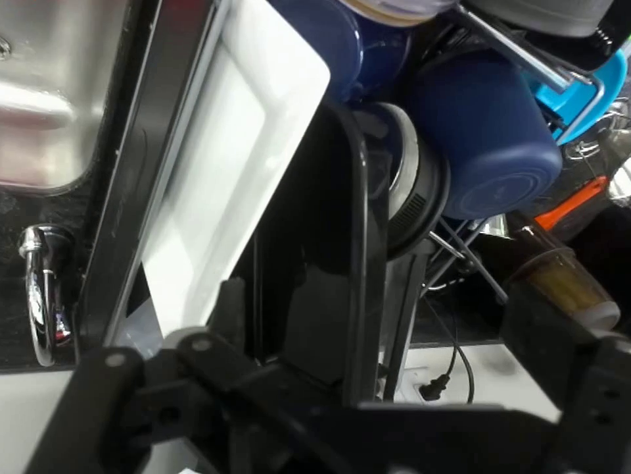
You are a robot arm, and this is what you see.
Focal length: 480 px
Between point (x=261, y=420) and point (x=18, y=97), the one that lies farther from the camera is point (x=18, y=97).
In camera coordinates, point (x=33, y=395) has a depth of 41.7 cm.
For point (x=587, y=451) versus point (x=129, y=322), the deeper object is point (x=129, y=322).
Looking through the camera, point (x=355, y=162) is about 20.8 cm away.
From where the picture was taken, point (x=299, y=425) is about 8.1 cm away.
